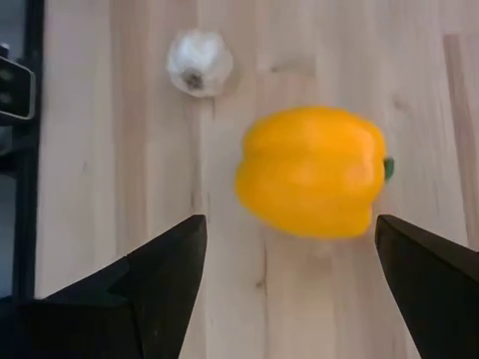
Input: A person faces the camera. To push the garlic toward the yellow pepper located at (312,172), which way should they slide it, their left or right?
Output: left
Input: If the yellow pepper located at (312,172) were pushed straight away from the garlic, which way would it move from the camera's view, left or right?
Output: right
